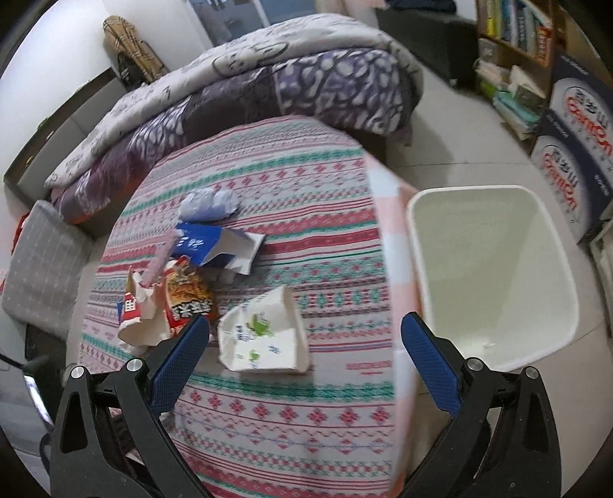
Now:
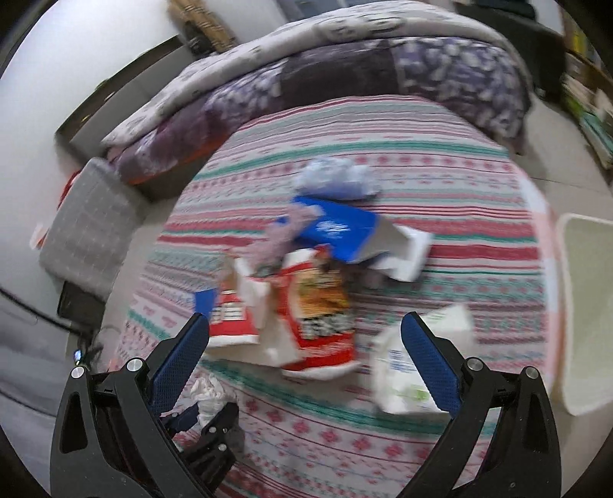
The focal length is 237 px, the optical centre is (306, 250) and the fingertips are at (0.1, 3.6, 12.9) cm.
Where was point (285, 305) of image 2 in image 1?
[164, 300]
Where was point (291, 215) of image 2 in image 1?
[167, 238]
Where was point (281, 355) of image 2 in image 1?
[166, 336]
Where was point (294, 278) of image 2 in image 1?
[166, 280]
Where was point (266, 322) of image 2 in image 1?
[155, 314]
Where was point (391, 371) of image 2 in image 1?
[237, 341]
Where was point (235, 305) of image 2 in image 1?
[130, 301]
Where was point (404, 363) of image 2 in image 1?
[244, 334]
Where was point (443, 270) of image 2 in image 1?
[283, 262]
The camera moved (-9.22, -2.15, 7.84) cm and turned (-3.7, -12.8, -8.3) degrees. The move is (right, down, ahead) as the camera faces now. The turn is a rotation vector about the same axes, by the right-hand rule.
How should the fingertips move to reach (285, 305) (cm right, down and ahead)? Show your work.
In image 1: (164, 300)
Lens distortion: too large to triangulate
Estimated depth ≈ 17.2 cm
Right of the camera = (x - centre x) · depth / focal length = (285 - 306) · 17.2 / 237 = -1.5 cm
Down from the camera = (y - centre y) · depth / focal length = (305 - 250) · 17.2 / 237 = 4.0 cm
From the fingertips = (right, down, depth) - fingertips = (-1.5, 4.0, 17.2) - (0.1, 3.6, 12.9) = (-1.6, 0.4, 4.3) cm
If I closed now, would that point be between the fingertips? no
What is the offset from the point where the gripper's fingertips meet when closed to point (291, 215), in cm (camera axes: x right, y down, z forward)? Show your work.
In image 1: (167, 238)
Lens distortion: too large to triangulate
Estimated depth ≈ 22.4 cm
Right of the camera = (x - centre x) · depth / focal length = (291 - 306) · 22.4 / 237 = -1.4 cm
Down from the camera = (y - centre y) · depth / focal length = (215 - 250) · 22.4 / 237 = -3.3 cm
From the fingertips = (right, down, depth) - fingertips = (-1.4, -3.3, 22.4) - (0.1, 3.6, 12.9) = (-1.5, -6.9, 9.5) cm
If I closed now, would that point be between the fingertips? no
